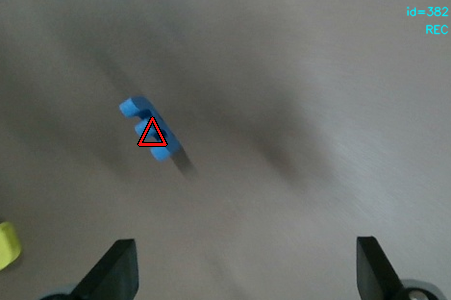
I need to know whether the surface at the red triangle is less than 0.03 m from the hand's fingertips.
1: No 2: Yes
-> 1
